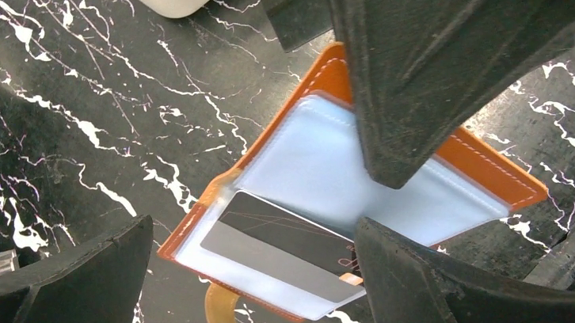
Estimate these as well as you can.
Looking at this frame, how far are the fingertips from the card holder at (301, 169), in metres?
0.040 m away.

